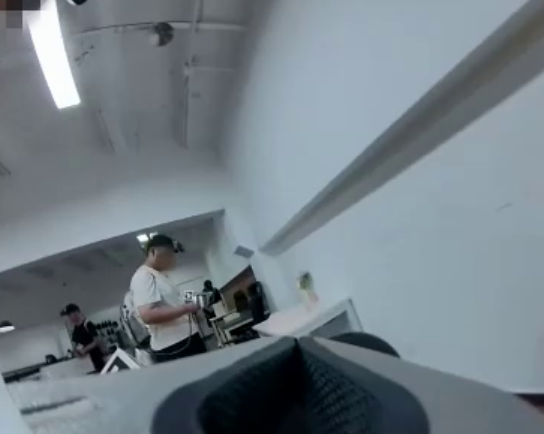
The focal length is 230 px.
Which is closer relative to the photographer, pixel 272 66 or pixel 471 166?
pixel 471 166

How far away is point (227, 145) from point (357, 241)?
2003mm

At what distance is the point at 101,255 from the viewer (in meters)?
5.61

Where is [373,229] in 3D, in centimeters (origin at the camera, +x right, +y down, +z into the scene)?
(59.8, 7.3, 124.2)

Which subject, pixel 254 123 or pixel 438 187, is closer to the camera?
pixel 438 187

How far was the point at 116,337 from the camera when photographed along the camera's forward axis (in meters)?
5.04

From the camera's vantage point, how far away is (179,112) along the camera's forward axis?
8.535 ft

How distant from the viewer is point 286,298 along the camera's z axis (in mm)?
2509

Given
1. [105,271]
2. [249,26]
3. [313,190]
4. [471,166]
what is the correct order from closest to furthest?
[471,166] → [313,190] → [249,26] → [105,271]

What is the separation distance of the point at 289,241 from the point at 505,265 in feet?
5.79

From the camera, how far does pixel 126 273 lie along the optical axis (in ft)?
18.68

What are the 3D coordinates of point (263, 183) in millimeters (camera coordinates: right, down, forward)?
(-85, -310, 2070)

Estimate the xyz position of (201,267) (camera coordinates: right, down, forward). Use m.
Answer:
(-1.900, 1.328, 5.910)

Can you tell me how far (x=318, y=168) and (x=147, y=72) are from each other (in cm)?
198.4

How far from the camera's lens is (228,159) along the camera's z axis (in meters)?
2.79

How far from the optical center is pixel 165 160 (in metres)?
2.81

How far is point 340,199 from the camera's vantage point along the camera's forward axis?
4.733ft

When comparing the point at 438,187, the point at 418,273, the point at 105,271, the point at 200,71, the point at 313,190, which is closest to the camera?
the point at 438,187

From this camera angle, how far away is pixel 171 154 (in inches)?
112.93

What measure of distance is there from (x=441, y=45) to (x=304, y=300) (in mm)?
2067

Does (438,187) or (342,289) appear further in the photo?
(342,289)

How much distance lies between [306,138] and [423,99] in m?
0.75

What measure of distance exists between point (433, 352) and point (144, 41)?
3166 mm
